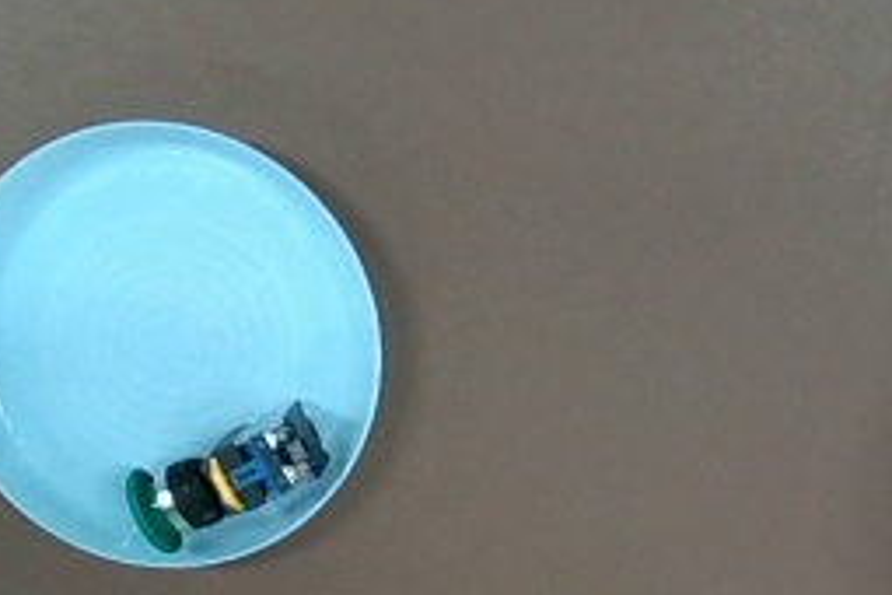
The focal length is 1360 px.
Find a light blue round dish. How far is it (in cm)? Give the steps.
Pixel: (68, 320)
Opposite edges: (159, 124), (159, 568)
Size in the image = 568 - 124 = 444 px
Real size ~ 18.4 cm
Distance = focal length * real size / size in the image = 1360 * 18.4 / 444 = 56.4 cm
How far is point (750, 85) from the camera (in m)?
0.54
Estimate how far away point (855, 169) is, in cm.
54.8
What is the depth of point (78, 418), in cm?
58.2
